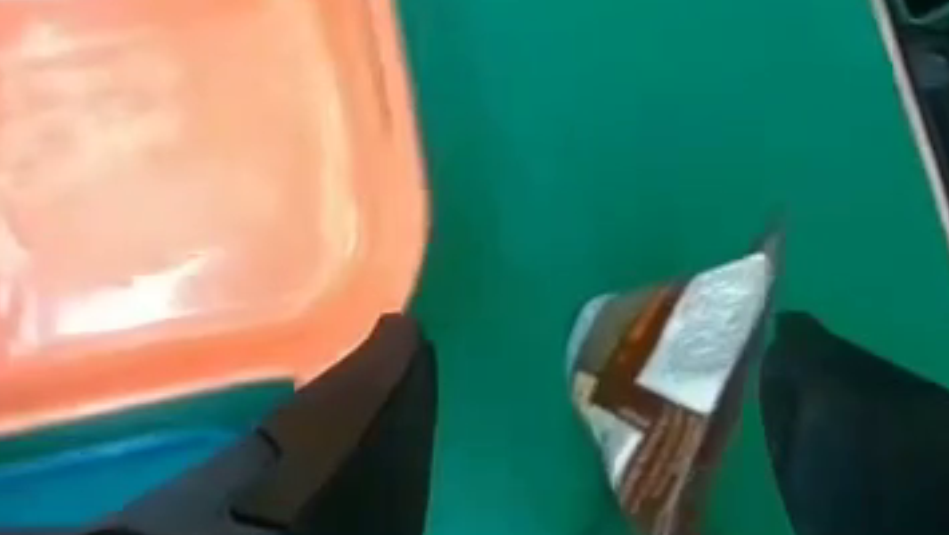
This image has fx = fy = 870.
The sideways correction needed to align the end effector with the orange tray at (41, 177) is 144 millimeters to the left.
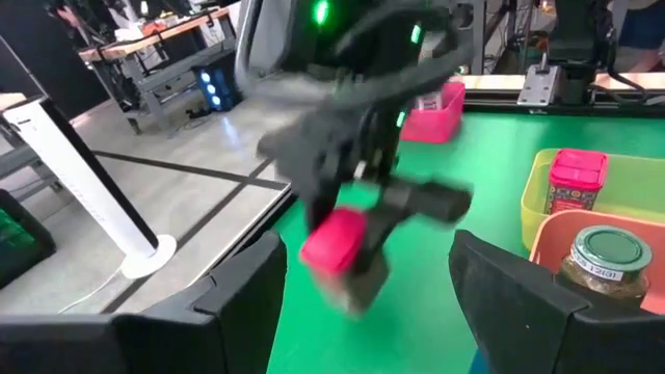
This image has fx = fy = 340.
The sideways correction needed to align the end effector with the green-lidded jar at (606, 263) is 183 millimeters to the right.
